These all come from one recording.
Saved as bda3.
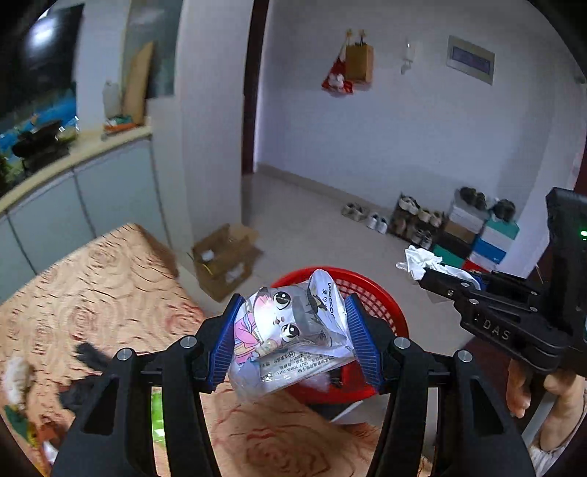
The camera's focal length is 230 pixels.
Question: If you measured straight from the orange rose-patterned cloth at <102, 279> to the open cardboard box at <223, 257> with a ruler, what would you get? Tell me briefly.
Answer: Just about 732 millimetres.

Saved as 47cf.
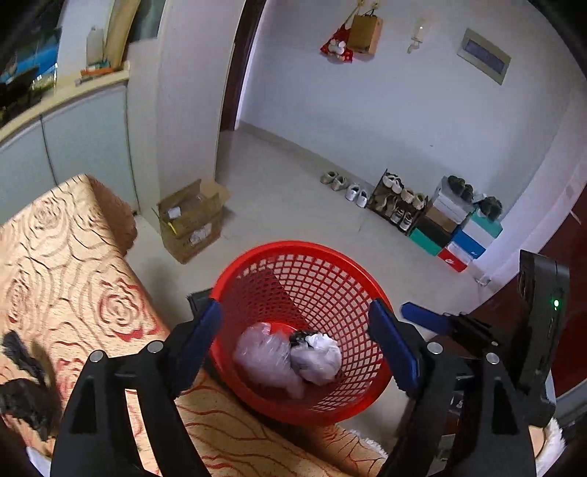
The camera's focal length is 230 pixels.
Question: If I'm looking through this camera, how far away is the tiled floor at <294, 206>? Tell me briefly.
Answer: It's about 1430 millimetres away.

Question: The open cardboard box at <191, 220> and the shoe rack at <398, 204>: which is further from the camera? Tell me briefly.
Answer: The shoe rack, I'd say.

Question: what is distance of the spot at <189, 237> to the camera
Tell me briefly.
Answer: It's roughly 887 millimetres from the lens.

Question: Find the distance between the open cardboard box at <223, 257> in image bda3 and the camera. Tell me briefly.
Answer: About 990 millimetres from the camera.

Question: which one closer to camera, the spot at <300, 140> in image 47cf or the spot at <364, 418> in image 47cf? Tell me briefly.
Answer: Should be the spot at <364, 418> in image 47cf.

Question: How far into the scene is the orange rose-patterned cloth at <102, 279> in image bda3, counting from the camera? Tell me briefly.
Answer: I'd say 258 millimetres.

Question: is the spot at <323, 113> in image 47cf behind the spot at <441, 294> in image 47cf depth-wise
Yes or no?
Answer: yes

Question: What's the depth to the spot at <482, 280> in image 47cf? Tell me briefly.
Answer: The spot at <482, 280> in image 47cf sits about 1433 millimetres away.

